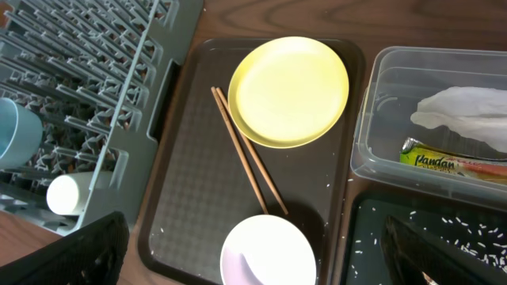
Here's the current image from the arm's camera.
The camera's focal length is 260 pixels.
Horizontal alignment with the yellow plate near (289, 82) requires moving which way, left or right?

right

How much space is there between your fingertips and the brown tray near (203, 200)? Use centimeters. Number only.

32.8

Does aligning the hand with the white bowl near (266, 256) involve moving right? (yes/no)

yes

Along the approach axis only, how far from the fingertips to the white bowl near (266, 256)? Use centimeters. Number only.

17.8

Could you estimate how far the yellow plate is from the camera? Use centimeters. Number only.

41.3

How far above or below the gripper's pointing line is the white bowl near (266, 256) in the wrist camera image? Use centimeters.

down: 21.4

